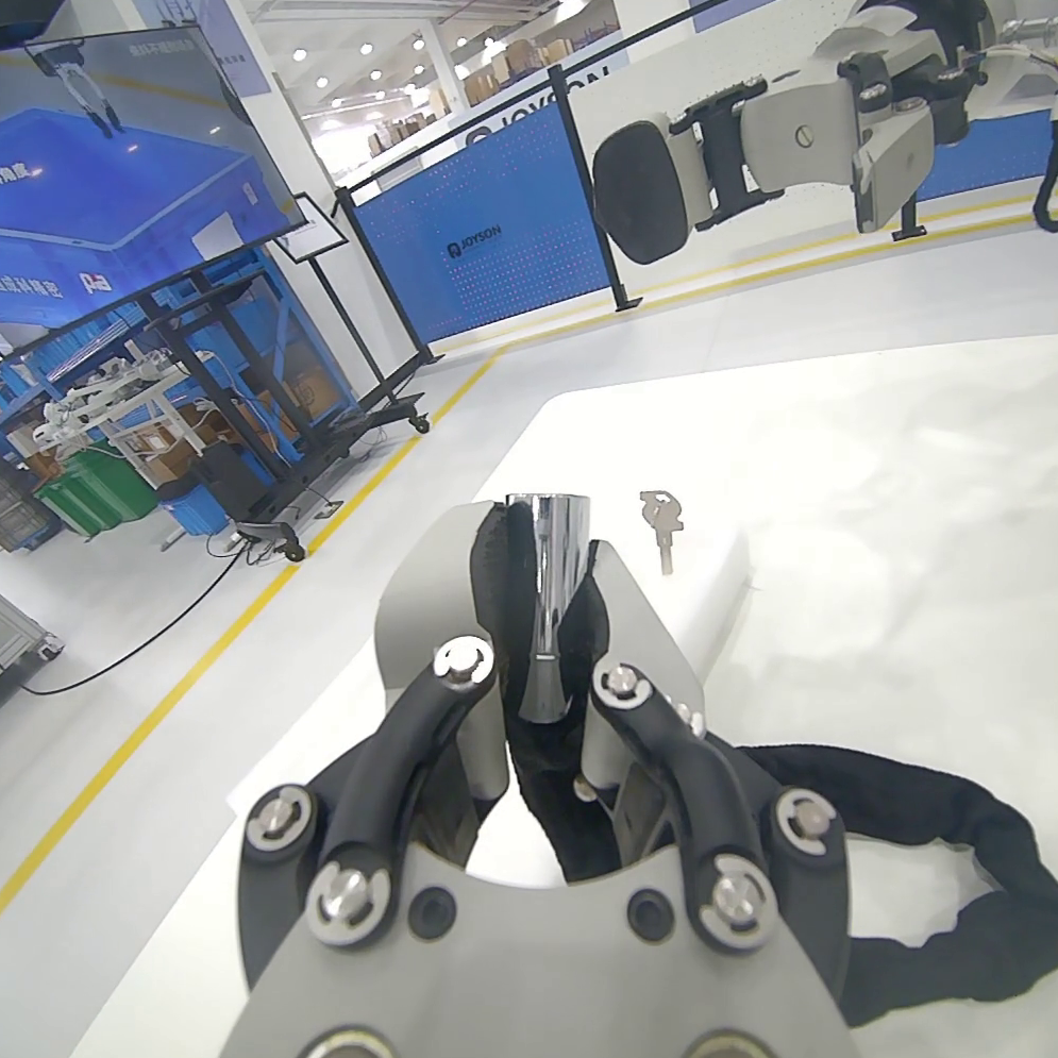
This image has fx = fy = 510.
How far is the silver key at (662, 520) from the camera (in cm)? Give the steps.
Actual span ≈ 5.4 cm
Edges: (659, 490), (670, 574)
Apparent span = √((670 − 659)² + (574 − 490)²) = 85 px
Depth = focal length × actual span ÷ apparent span = 510 × 5.4 ÷ 85 = 32.4 cm
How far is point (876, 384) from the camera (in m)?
0.47
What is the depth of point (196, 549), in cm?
256.4
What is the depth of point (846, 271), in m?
2.16
